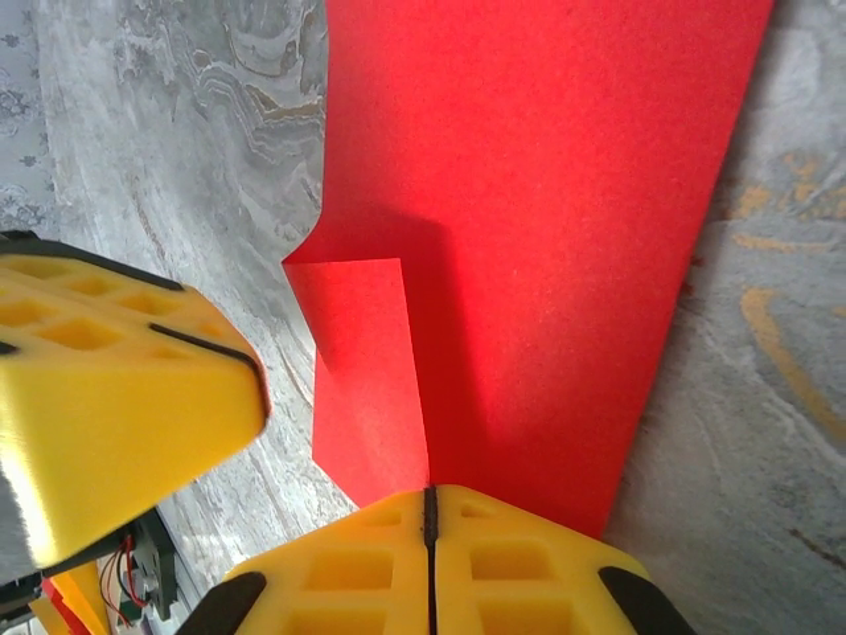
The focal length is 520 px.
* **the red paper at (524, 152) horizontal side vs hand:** right
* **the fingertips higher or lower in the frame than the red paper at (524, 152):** lower
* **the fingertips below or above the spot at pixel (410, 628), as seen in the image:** above
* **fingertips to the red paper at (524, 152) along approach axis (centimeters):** 1.6
